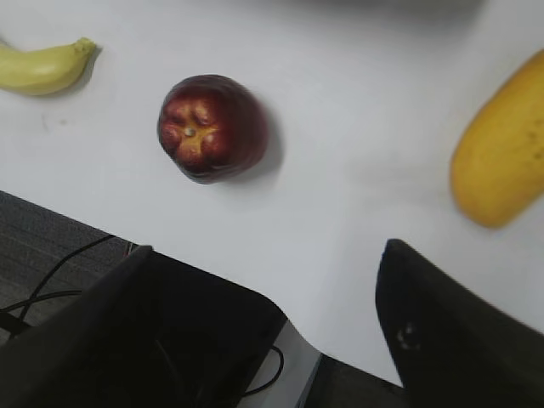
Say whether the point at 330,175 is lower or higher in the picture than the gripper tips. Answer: Higher
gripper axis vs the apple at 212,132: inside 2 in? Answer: Yes
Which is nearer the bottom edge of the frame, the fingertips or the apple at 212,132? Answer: The fingertips
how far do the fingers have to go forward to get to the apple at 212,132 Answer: 5 in
